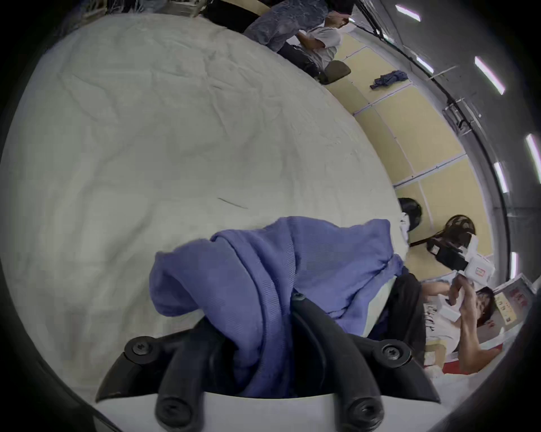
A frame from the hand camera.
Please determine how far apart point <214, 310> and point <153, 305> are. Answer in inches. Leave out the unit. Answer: 2.2
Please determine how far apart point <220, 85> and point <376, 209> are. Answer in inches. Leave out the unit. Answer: 20.3
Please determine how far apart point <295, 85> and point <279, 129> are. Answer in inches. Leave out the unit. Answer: 13.0
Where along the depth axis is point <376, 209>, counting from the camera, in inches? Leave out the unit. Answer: 17.2
